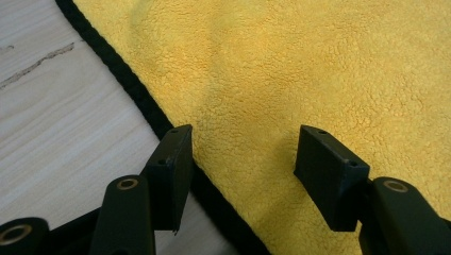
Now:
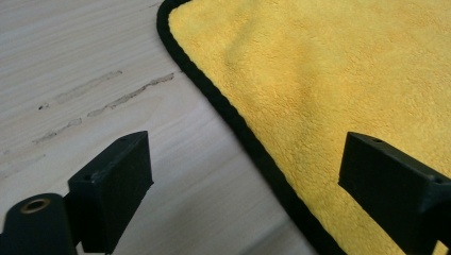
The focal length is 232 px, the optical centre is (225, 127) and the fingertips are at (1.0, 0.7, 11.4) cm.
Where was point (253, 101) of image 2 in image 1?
[157, 65]
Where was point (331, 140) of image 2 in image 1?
[239, 101]
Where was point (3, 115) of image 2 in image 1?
out of view
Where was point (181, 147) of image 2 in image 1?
[78, 123]
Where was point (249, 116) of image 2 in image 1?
[151, 83]
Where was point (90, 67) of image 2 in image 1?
out of view
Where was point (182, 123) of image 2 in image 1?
[81, 98]
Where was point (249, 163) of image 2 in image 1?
[151, 134]
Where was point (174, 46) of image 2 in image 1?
[74, 11]
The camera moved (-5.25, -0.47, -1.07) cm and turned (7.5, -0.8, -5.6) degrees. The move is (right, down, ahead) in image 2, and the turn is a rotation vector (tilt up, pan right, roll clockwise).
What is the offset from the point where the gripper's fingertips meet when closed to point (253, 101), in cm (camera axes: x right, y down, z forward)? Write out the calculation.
In image 1: (157, 65)
Lens distortion: small
Without the rotation = (157, 65) rotated by (-7.5, 0.8, 5.6) degrees = (167, 91)
Shift in x = 167 - 253 = -86 px
Pixels from centre = 167 - 225 = -58 px
Depth = (focal length * move right - pixels from centre * move ahead) / shift = (232 * (-5.25) - (-58) * (-1.07)) / (-86) = (-1218 - 62.06) / (-86) = -1280.06 / (-86) = 14.9 cm
Right of the camera = (x - centre x) * depth / focal length = (253 - 225) * 14.9 / 232 = 1.8 cm
Down from the camera = (y - centre y) * depth / focal length = (101 - 127) * 14.9 / 232 = -1.7 cm
From the fingertips = (right, down, depth) - fingertips = (1.8, -1.7, 14.9) - (1.0, 0.7, 11.4) = (0.8, -2.4, 3.5) cm
Between the fingers? no
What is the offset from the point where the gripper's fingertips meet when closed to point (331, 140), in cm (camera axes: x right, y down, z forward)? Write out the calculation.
In image 1: (239, 101)
Lens distortion: small
Without the rotation = (239, 101) rotated by (-7.5, 0.8, 5.6) degrees = (243, 133)
Shift in x = 243 - 331 = -88 px
Pixels from centre = 243 - 225 = 18 px
Depth = (focal length * move right - pixels from centre * move ahead) / shift = (232 * (-5.25) - 18 * (-1.07)) / (-88) = (-1218 - (-19.26)) / (-88) = -1198.74 / (-88) = 13.6 cm
Right of the camera = (x - centre x) * depth / focal length = (331 - 225) * 13.6 / 232 = 6.2 cm
Down from the camera = (y - centre y) * depth / focal length = (140 - 127) * 13.6 / 232 = 0.8 cm
From the fingertips = (right, down, depth) - fingertips = (6.2, 0.8, 13.6) - (1.0, 0.7, 11.4) = (5.2, 0.1, 2.2) cm
Between the fingers? no
